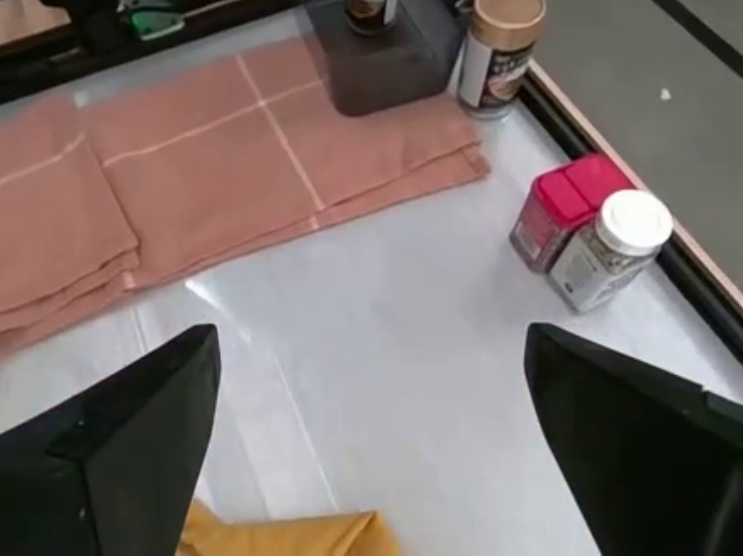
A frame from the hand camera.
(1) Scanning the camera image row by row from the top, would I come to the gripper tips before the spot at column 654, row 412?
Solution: yes
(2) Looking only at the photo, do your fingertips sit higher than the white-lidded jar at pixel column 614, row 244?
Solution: no
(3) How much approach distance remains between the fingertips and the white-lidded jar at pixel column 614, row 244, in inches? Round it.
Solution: 10 in
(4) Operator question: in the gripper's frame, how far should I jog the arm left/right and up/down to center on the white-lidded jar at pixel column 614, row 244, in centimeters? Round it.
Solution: 18 cm to the right, 7 cm down
